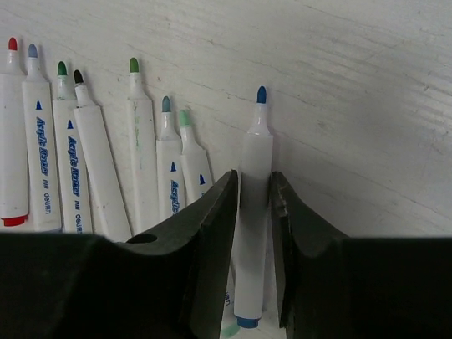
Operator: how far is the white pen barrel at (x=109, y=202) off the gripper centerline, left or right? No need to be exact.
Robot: Left: 77 millimeters
